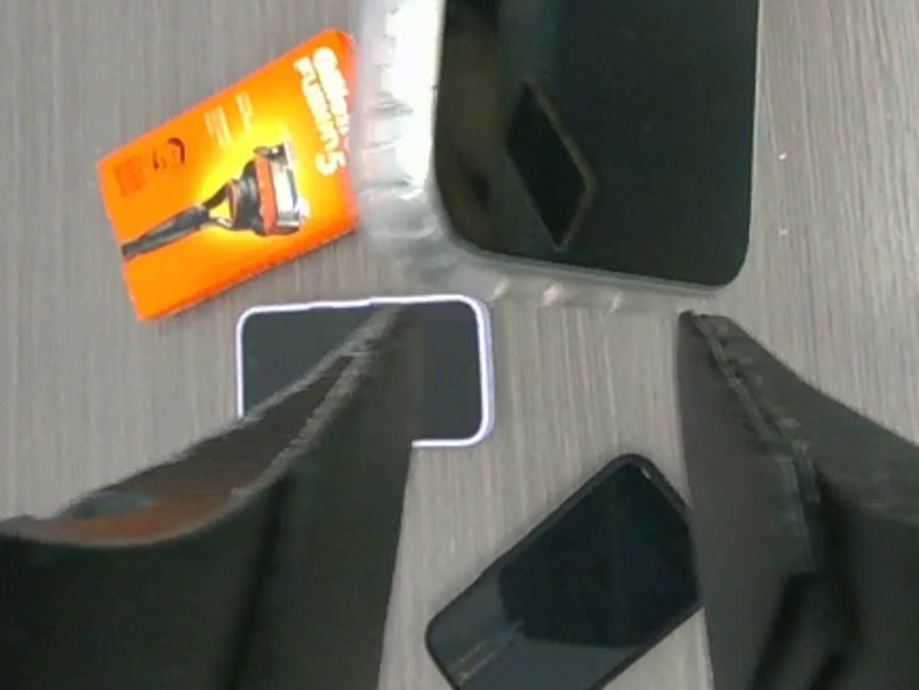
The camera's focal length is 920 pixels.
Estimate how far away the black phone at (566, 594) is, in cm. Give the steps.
Real span ≈ 7.3 cm
Edges: (523, 541), (625, 666)
Span in the image = √((625 − 523)² + (666 − 541)²) = 161 px
Distance = focal length × real span ÷ span in the image = 920 × 7.3 ÷ 161 = 41.7 cm
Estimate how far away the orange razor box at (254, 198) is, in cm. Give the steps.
Real span ≈ 10.1 cm
Edges: (206, 102), (285, 259)
Span in the image = √((285 − 206)² + (259 − 102)²) = 176 px
Distance = focal length × real span ÷ span in the image = 920 × 10.1 ÷ 176 = 52.8 cm
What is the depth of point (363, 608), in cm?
10.4
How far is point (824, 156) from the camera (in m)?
0.419
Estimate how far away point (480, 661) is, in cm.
44.6
